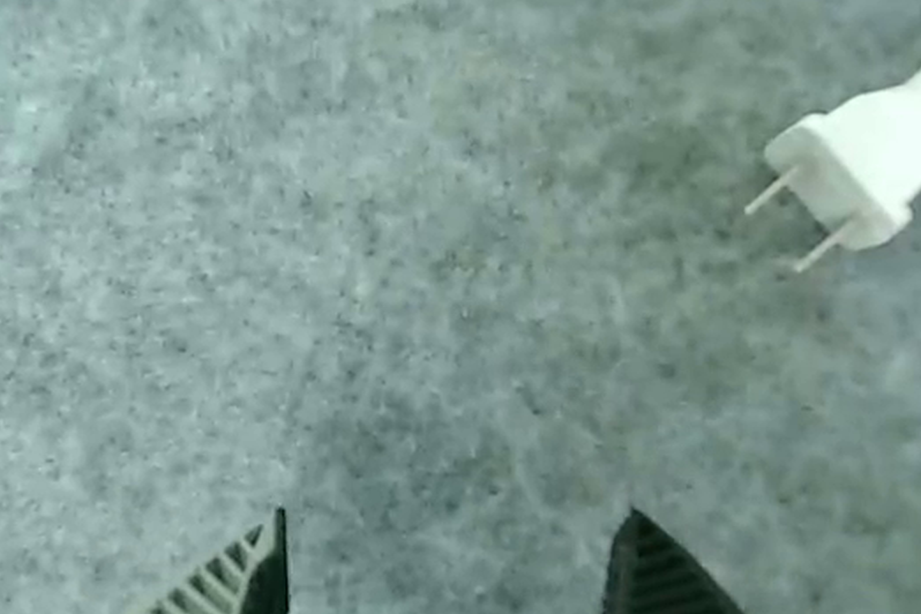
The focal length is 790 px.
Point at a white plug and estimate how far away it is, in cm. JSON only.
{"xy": [854, 163], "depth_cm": 12.7}
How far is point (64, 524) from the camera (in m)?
0.144
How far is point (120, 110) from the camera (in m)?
0.142
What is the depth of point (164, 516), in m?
0.143
